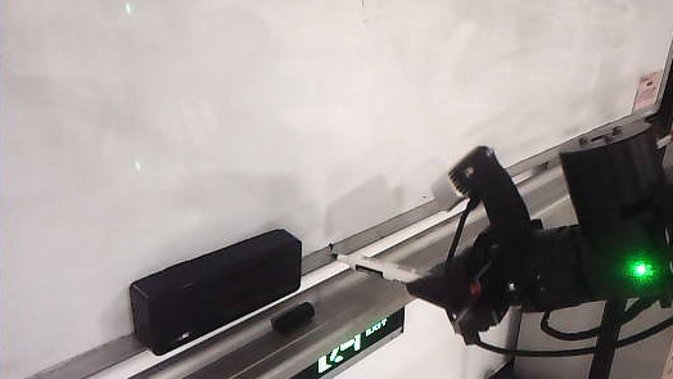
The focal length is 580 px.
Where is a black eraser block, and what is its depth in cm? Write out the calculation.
Position in the image: (197, 296)
Edge pixels: (133, 324), (301, 252)
Apparent size = sqrt((301 - 133)^2 + (324 - 252)^2) = 183 px
True size ≈ 12.9 cm
Depth = focal length * true size / apparent size = 580 * 12.9 / 183 = 40.9 cm
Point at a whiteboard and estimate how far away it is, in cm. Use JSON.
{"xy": [199, 100], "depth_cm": 38.0}
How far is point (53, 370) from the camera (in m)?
0.37
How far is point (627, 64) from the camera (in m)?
0.92
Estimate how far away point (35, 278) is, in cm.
34.4
